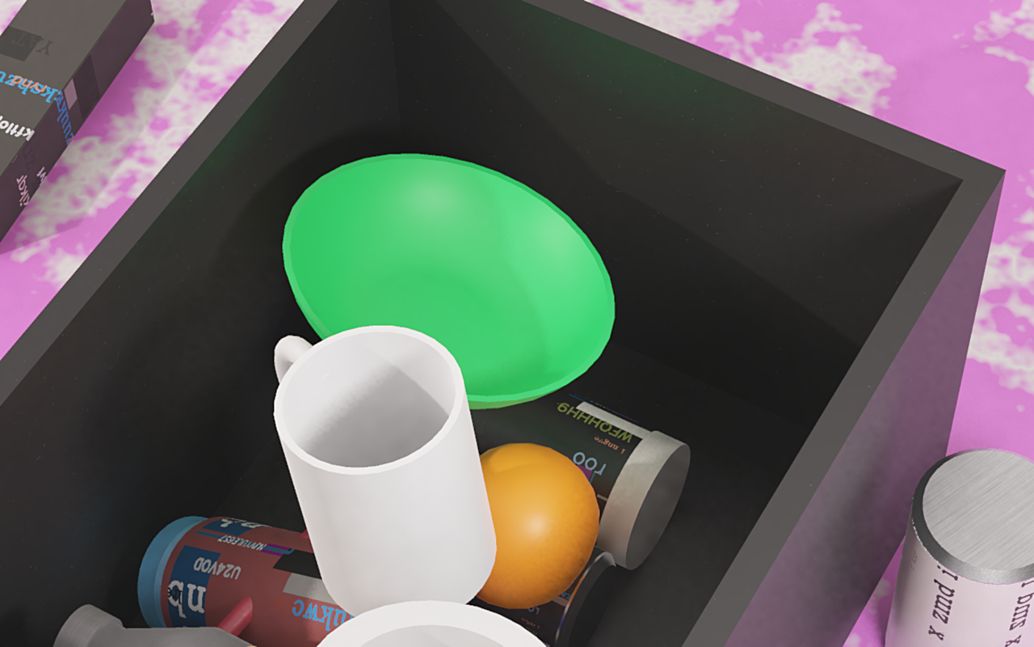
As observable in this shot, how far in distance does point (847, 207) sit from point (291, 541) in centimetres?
27.3

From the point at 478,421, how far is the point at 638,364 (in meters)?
0.120

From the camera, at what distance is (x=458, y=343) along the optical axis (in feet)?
3.530

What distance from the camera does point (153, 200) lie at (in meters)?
1.020

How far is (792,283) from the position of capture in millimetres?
1130

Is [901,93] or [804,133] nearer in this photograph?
[804,133]

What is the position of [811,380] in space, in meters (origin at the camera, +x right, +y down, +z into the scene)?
(0.137, 0.027, 1.178)

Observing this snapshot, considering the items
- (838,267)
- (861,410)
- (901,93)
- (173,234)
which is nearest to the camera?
(861,410)

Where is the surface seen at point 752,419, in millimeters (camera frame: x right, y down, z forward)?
(113, 46, 1213)

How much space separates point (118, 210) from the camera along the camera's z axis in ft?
4.267

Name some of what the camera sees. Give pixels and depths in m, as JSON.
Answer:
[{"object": "mug", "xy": [400, 505], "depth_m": 0.934}]

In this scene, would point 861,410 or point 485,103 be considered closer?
point 861,410

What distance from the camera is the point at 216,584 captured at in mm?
1059

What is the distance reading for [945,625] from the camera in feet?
3.481

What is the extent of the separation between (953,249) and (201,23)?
530 millimetres

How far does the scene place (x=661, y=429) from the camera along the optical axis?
1210 mm

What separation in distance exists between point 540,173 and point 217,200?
0.176 meters

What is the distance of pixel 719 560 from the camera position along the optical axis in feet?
3.828
